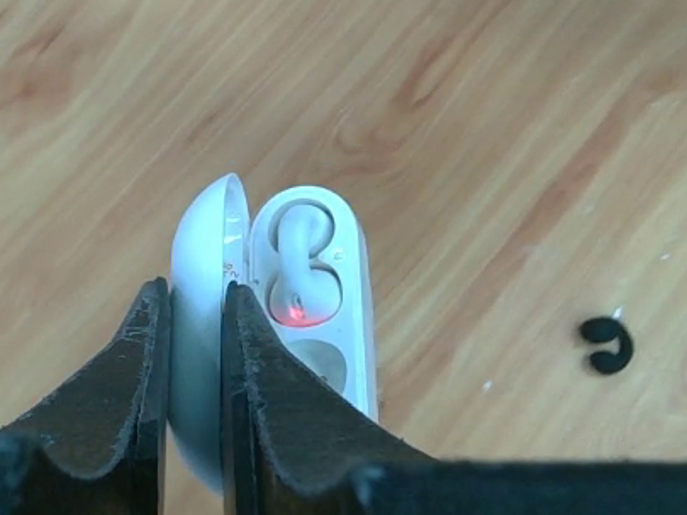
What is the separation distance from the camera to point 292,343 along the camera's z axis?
0.493ft

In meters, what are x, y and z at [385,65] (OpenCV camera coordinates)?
(0.023, -0.110, 0.424)

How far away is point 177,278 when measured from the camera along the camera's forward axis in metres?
0.142

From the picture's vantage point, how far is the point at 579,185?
0.401m

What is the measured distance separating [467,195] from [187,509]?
215 mm

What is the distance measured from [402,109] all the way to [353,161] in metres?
0.041

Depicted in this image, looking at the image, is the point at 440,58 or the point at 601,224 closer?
the point at 601,224

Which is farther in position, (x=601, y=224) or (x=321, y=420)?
(x=601, y=224)

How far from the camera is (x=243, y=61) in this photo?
16.84 inches

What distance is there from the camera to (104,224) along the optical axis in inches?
15.87

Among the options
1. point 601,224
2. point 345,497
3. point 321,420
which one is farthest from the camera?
point 601,224

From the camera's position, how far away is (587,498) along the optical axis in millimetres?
37

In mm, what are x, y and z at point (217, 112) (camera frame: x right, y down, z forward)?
(-73, -85, 419)

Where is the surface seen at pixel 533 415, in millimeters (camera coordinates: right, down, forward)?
(87, 74, 371)

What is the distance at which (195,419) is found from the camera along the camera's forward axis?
0.128 metres

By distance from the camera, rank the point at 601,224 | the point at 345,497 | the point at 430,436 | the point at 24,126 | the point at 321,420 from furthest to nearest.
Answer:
the point at 24,126 → the point at 601,224 → the point at 430,436 → the point at 321,420 → the point at 345,497

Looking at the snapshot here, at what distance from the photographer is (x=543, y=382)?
14.78 inches

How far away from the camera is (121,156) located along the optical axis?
414mm

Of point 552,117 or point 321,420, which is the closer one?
point 321,420

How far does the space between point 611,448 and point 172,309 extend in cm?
28.6

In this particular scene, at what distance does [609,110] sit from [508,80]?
5.3 centimetres

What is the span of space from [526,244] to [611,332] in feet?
0.186

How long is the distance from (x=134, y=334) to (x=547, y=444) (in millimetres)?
297
